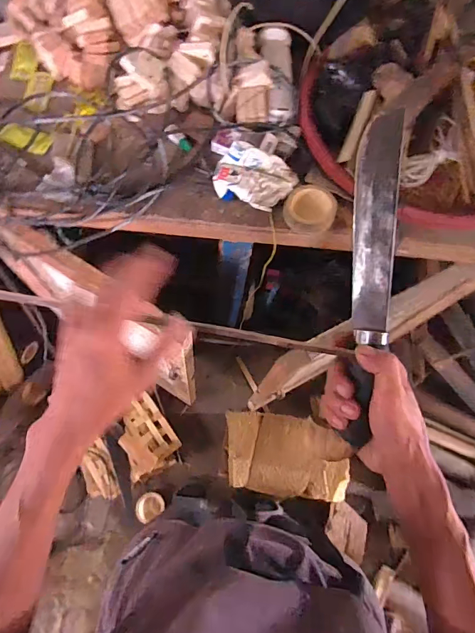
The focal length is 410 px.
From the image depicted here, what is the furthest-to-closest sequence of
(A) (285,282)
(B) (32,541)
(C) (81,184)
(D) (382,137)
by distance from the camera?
(A) (285,282), (C) (81,184), (D) (382,137), (B) (32,541)

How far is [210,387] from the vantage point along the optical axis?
1.351m

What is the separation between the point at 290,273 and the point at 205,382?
476mm

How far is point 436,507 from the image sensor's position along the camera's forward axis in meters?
0.361

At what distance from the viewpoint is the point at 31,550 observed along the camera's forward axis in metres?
0.314

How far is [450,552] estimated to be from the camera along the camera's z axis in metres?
0.354

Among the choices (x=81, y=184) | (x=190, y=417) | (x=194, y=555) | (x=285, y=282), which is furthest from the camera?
(x=190, y=417)

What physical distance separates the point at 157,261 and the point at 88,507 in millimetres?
1109

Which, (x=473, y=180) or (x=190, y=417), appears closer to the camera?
(x=473, y=180)

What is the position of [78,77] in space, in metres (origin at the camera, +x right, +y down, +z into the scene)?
(-0.294, -0.445, 0.719)

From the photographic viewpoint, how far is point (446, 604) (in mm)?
349

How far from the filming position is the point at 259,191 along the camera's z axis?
682 mm

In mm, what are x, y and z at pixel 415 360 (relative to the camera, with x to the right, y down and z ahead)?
(563, 134, 1333)

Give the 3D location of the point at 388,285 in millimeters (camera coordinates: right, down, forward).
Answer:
(136, -29, 375)

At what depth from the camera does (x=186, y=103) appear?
0.735 meters

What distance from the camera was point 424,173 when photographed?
71.5 cm

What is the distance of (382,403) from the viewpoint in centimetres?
36.2

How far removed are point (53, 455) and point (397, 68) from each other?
818mm

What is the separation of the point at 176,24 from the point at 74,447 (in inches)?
31.29

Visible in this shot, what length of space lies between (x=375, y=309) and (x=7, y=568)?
1.178 feet

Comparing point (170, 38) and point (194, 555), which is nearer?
point (194, 555)

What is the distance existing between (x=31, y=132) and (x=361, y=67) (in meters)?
0.624

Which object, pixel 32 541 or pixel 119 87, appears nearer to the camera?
pixel 32 541
